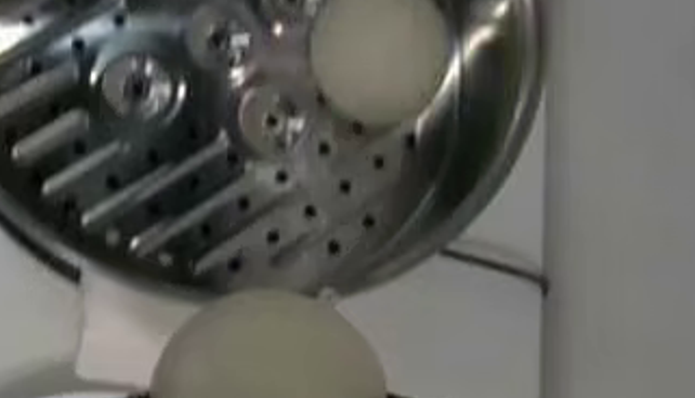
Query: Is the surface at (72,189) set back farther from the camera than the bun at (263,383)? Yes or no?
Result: Yes
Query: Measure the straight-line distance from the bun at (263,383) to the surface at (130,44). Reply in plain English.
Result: Straight-line distance, the bun at (263,383) to the surface at (130,44): 22.6 cm.
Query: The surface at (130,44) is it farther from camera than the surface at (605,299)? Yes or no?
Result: No
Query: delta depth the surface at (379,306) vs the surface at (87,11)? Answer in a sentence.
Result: The extra depth of the surface at (379,306) over the surface at (87,11) is 17.1 cm.
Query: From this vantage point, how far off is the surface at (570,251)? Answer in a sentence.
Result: From the lens, the surface at (570,251) is about 56.7 cm away.
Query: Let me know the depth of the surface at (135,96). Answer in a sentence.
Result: The camera is separated from the surface at (135,96) by 35.4 cm.
